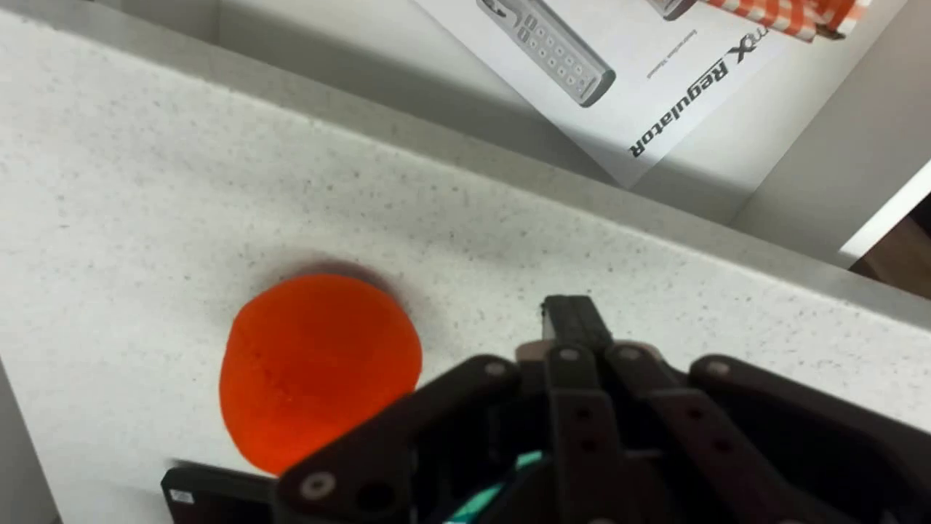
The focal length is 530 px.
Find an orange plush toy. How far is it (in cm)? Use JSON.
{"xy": [321, 362], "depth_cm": 19.5}
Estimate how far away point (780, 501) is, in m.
0.074
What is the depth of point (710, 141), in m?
0.334
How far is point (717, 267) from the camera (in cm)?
20.8
